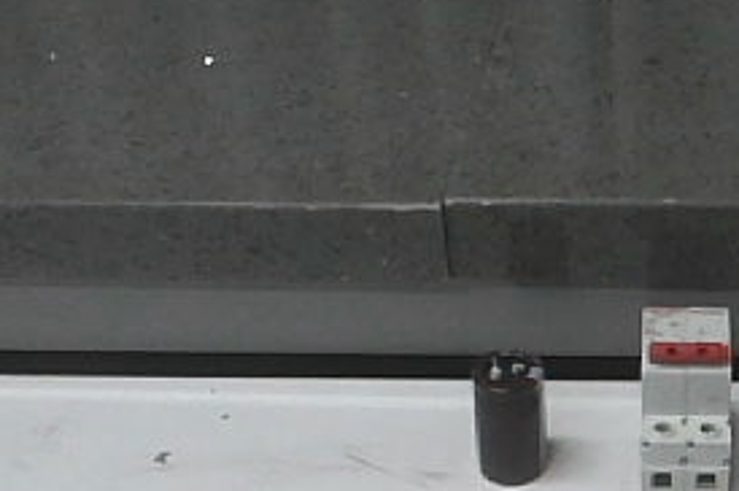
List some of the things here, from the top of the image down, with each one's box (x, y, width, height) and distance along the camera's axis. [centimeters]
1. small red object: [650, 340, 81, 24], 52.4 cm
2. black cylinder: [472, 351, 76, 135], 55.0 cm

